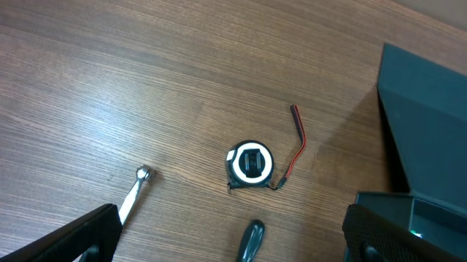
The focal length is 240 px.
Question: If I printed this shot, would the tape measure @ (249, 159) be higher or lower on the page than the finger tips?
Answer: In the shot, the tape measure @ (249, 159) appears higher than the finger tips.

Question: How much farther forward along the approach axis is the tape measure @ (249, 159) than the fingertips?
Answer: 151 mm along the approach axis.

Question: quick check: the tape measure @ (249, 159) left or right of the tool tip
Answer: I'd say right.

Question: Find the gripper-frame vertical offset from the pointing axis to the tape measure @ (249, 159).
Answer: Move the gripper 71 mm down.

